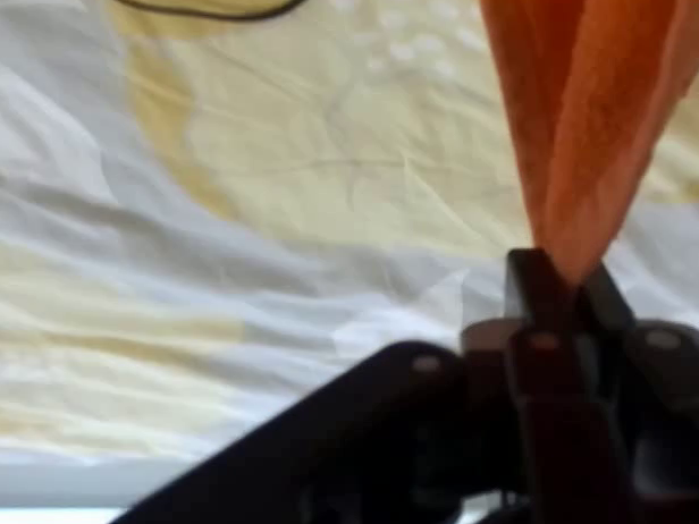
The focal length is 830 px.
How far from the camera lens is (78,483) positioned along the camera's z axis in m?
1.137

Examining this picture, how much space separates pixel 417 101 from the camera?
500 millimetres

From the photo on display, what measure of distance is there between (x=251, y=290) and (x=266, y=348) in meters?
0.077

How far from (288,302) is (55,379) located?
24.8cm

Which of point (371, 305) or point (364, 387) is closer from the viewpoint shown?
point (364, 387)

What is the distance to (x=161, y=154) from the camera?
1.797 ft

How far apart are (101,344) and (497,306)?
0.333 m

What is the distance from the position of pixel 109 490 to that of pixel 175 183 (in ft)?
2.322

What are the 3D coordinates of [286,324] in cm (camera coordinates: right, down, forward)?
(-5.1, 5.1, 69.0)

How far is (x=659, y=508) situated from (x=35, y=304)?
0.656 meters

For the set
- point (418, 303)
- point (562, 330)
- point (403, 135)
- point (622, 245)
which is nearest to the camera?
point (562, 330)

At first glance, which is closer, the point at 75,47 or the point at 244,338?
the point at 75,47

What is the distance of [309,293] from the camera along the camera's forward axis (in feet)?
2.160

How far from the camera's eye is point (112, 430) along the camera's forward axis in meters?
0.843

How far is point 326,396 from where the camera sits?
0.373 feet

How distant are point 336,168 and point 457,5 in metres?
0.154

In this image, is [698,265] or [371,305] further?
[371,305]

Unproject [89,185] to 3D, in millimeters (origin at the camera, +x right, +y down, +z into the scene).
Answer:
(-177, -53, 576)

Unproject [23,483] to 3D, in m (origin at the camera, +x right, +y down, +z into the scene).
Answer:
(-0.423, 0.288, 1.131)

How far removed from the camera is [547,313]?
137mm

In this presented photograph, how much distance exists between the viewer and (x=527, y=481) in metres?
0.090

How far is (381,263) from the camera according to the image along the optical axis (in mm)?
633

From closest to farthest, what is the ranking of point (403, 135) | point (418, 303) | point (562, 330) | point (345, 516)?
point (345, 516)
point (562, 330)
point (403, 135)
point (418, 303)
